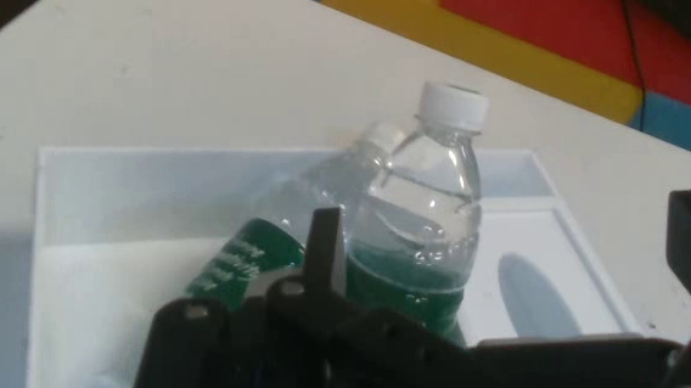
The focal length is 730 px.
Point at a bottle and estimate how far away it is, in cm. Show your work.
Pixel: (413, 242)
Endpoints: (371, 188), (480, 219)
Apparent size = √((480 - 371)² + (219 - 188)²) = 113 px
Physical size ≈ 5.3 cm
Distance from the camera = focal length × physical size / apparent size = 730 × 5.3 / 113 = 34.2 cm
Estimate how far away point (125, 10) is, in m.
0.592
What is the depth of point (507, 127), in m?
0.638
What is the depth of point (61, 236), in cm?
40.6
